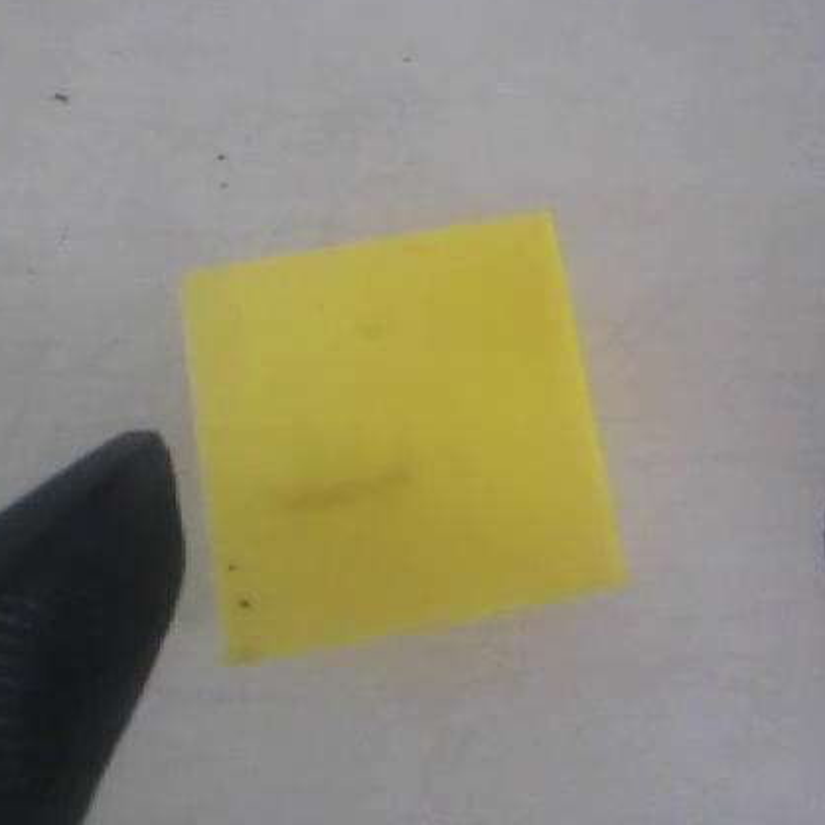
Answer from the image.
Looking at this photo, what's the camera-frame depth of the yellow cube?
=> roughly 15.2 cm
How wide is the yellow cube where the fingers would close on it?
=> roughly 6.2 cm
